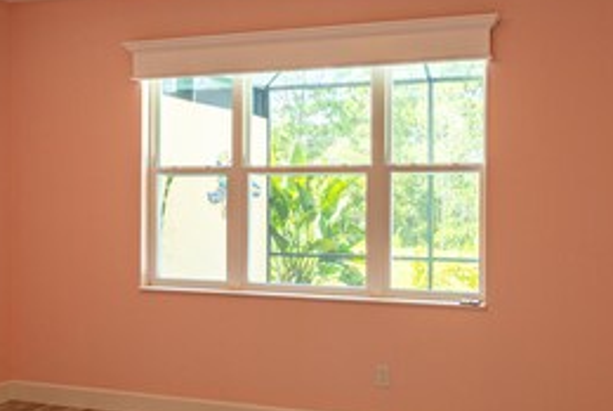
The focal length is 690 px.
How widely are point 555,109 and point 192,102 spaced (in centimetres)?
223

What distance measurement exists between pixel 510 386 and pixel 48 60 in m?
3.51

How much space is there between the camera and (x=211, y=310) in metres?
4.27

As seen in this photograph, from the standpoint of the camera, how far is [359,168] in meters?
3.96

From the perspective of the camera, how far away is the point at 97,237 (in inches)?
179

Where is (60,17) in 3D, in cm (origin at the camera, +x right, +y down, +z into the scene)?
(-162, -125, 458)

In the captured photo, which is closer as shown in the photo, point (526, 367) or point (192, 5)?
point (526, 367)

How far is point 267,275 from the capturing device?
14.0ft

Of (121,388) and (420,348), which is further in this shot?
(121,388)

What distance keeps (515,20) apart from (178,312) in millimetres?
2613

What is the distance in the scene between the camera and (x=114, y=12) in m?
4.42

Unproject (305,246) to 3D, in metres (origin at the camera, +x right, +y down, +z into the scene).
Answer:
(0.00, 0.24, 4.16)

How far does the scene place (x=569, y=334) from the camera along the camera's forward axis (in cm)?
350

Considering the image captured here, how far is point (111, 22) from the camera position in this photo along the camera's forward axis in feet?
14.5

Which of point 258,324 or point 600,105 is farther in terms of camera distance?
point 258,324

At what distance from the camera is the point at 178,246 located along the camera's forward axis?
4.49 metres

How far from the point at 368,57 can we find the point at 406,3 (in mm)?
358

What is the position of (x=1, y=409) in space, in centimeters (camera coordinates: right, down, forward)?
(-194, 129, 458)

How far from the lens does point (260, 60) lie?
13.2 feet

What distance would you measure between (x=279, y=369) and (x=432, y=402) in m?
0.91

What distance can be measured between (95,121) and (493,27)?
2.57 metres
